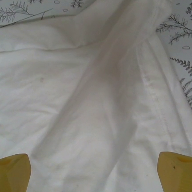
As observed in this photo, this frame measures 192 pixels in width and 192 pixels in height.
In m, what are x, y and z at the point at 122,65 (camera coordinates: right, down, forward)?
(0.031, -0.036, 0.204)

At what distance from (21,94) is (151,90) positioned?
0.153m

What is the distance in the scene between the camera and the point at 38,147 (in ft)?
0.658

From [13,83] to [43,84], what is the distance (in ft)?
0.123

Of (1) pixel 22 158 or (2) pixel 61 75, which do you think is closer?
(1) pixel 22 158

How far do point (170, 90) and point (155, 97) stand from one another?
1.9 centimetres

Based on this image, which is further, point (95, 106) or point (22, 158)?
point (95, 106)

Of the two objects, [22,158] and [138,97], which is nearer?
[22,158]

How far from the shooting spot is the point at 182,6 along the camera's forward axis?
0.206 meters

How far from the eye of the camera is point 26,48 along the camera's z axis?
208 millimetres

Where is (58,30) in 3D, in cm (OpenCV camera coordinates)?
(-4.6, -7.9, 20.8)

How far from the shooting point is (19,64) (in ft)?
0.680

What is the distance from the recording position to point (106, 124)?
200mm

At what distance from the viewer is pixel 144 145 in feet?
0.649

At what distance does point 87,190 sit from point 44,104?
110 millimetres

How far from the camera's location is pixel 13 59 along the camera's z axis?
208 millimetres

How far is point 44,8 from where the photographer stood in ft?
0.691
